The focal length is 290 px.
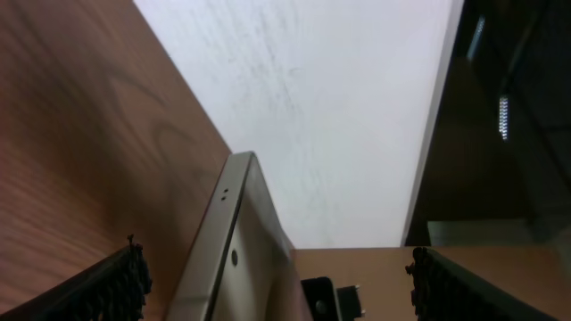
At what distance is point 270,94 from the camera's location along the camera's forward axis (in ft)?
1.46

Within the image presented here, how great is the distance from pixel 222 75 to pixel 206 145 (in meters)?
0.13

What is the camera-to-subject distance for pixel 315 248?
1.01 m

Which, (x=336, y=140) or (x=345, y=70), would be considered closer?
(x=345, y=70)

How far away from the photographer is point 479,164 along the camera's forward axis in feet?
3.09

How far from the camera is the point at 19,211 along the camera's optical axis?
0.21 m

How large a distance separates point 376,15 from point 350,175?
344mm

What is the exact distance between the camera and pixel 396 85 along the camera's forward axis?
0.41 meters

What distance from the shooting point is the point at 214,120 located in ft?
1.66

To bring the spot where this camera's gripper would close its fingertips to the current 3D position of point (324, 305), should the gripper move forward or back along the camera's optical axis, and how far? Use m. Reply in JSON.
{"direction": "forward", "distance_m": 0.117}

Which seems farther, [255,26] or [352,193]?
[352,193]

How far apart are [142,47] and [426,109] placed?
1.317 feet

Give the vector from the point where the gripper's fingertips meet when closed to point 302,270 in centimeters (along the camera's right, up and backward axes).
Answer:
(4.9, -34.0, -89.2)

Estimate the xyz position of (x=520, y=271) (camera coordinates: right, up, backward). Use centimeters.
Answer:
(61.6, -29.3, -76.0)

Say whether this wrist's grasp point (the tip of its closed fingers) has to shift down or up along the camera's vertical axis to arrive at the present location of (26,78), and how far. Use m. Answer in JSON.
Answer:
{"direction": "up", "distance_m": 0.097}

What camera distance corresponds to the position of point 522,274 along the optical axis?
0.76m

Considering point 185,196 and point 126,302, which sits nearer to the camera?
point 126,302

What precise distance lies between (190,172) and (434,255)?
1.308ft

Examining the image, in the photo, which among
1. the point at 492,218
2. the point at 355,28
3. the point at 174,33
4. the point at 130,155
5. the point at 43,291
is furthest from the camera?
the point at 492,218

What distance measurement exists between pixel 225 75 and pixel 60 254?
289 mm

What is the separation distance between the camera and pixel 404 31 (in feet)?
1.13

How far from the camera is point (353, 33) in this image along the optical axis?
1.153ft

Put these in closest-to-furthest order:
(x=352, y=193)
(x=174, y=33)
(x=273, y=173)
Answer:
(x=174, y=33) → (x=273, y=173) → (x=352, y=193)

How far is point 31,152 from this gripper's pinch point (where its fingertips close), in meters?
0.24

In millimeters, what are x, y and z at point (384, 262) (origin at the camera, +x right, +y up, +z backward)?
(306, -320, -910)

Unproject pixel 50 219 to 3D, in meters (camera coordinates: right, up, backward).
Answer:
(-0.192, -0.047, -0.231)

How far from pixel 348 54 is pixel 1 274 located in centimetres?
39.4
